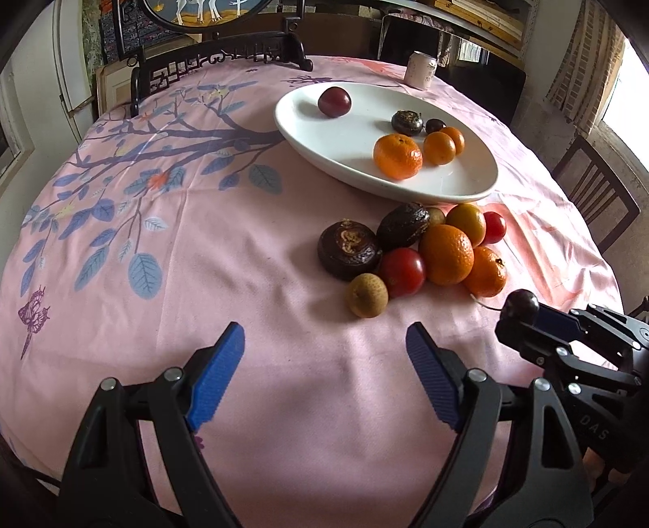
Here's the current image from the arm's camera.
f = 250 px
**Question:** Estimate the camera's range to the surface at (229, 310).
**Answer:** ~13.9 centimetres

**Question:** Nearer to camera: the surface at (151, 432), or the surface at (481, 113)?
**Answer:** the surface at (151, 432)

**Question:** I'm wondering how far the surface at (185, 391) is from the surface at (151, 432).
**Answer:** ~7.7 centimetres

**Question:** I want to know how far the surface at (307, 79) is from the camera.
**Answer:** ~37.5 centimetres

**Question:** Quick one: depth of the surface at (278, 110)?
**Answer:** ~21.3 centimetres

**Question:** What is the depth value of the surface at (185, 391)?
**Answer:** ~6.4 centimetres

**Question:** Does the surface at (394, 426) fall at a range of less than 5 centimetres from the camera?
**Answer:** no

